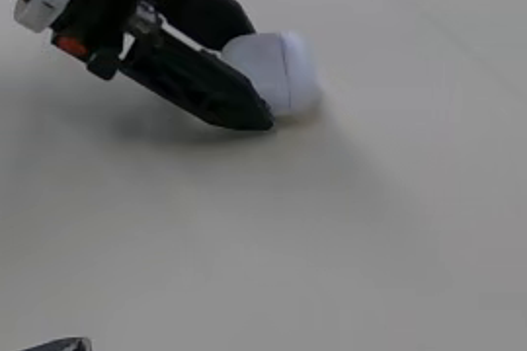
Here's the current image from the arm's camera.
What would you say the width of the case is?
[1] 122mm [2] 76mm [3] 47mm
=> 3
